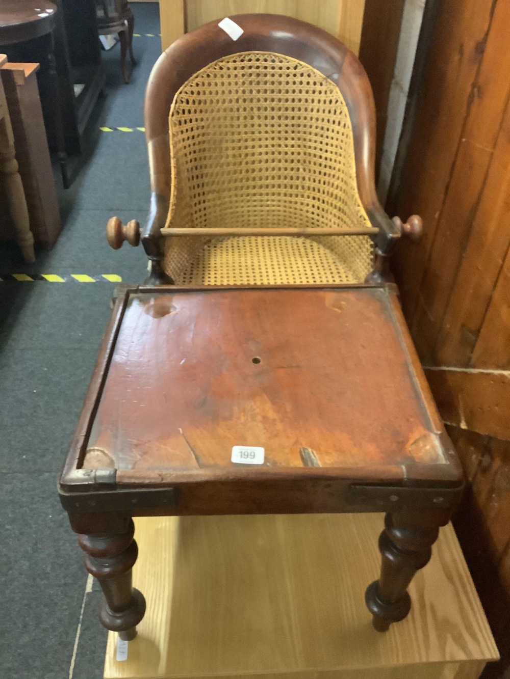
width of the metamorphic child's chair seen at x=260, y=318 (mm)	355
